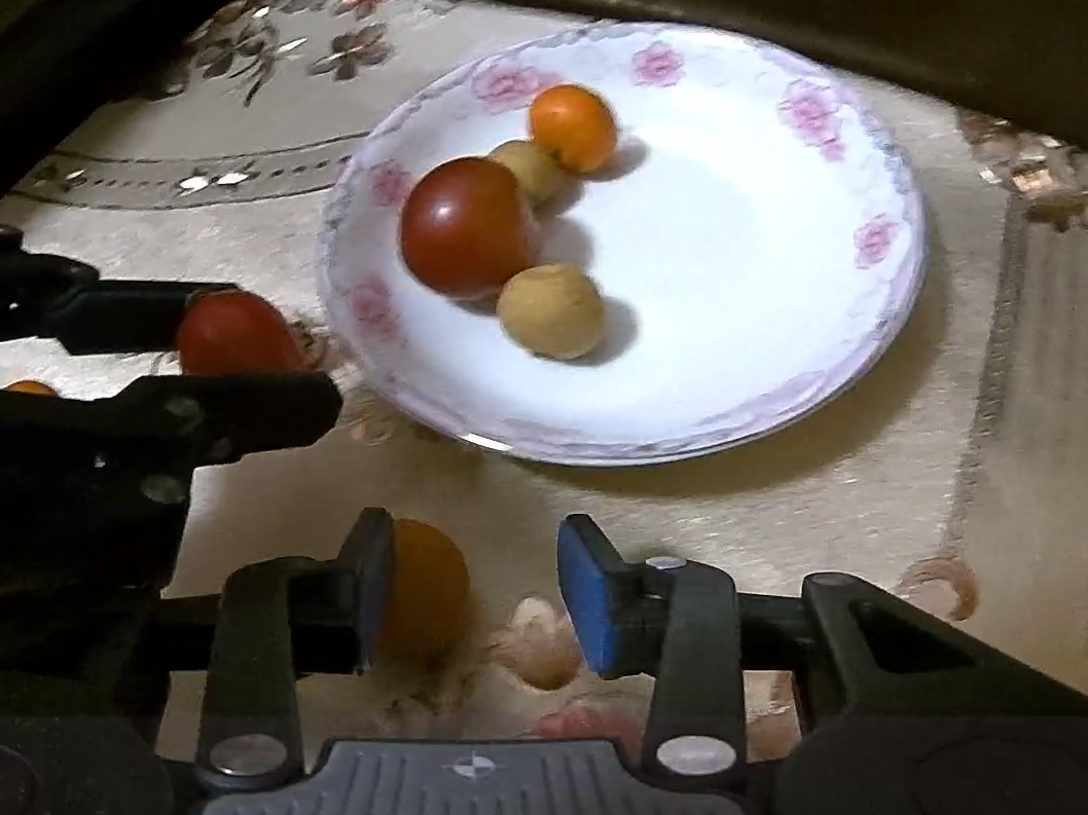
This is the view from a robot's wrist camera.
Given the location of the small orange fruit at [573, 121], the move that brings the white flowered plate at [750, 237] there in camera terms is 5.3cm to the left, 4.0cm up and 1.6cm forward.
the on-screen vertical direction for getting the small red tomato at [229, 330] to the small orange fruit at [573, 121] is up
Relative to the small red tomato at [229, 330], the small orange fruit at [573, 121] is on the right in the image.
